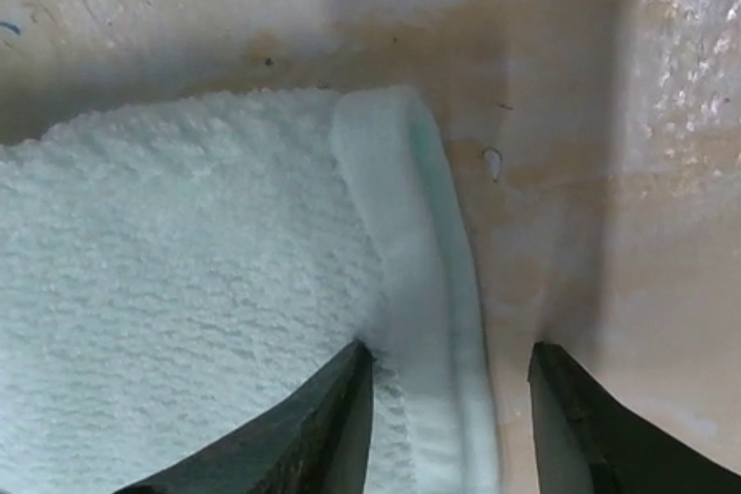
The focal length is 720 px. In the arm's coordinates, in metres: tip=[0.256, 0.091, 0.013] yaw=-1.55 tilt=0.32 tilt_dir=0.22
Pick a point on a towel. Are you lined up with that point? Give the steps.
Towel: pixel (60, 300)
Where the gripper would land: (455, 355)
Offset right in the picture ~ -0.076 m
Offset up in the picture ~ 0.016 m
Picture right, in the arm's axes = (cos(yaw), sin(yaw)) = (cos(-1.55), sin(-1.55)) = (0.021, -1.000)
Picture up, in the arm's axes = (-sin(yaw), cos(yaw)) = (1.000, 0.021)
Move = offset right * picture right + offset up * picture up = -0.076 * (0.021, -1.000) + 0.016 * (1.000, 0.021) = (0.014, 0.076) m
Target = tip + move = (0.256, 0.091) + (0.014, 0.076) = (0.270, 0.167) m
Length of the move = sqrt(0.014**2 + 0.076**2) = 0.077 m
Lined up (within 0.02 m)? 0.077 >= 0.02, so no
